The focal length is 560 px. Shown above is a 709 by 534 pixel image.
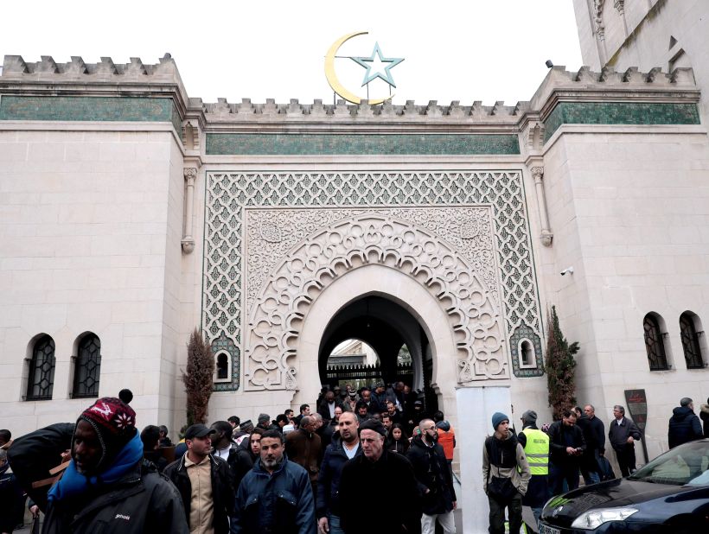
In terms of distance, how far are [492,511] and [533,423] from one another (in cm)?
113

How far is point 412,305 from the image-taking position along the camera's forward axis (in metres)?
10.3

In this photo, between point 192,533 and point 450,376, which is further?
point 450,376

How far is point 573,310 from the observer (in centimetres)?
989

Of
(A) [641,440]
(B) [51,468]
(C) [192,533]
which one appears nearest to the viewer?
(B) [51,468]

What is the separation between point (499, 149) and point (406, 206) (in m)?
2.29

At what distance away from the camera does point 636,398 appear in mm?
9023

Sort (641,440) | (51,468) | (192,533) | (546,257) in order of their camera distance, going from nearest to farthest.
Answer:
(51,468)
(192,533)
(641,440)
(546,257)

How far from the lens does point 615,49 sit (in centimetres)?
1433

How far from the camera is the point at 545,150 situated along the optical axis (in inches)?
429

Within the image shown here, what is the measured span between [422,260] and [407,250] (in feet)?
1.09

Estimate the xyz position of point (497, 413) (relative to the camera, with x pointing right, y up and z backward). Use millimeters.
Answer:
(1372, -1405, -5387)

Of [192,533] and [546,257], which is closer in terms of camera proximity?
[192,533]

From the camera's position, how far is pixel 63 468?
2.59m

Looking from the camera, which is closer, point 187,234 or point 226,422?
point 226,422

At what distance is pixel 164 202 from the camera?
918 centimetres

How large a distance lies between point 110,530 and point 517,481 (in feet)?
13.7

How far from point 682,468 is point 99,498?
4466 millimetres

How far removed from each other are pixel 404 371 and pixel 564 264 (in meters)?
5.97

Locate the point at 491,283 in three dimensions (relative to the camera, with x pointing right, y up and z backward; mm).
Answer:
(2539, -312, -10406)

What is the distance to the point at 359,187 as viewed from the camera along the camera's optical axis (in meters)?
10.7

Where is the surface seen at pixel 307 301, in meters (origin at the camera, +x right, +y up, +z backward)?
(-0.84, -0.61, -9.99)

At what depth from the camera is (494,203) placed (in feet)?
35.5
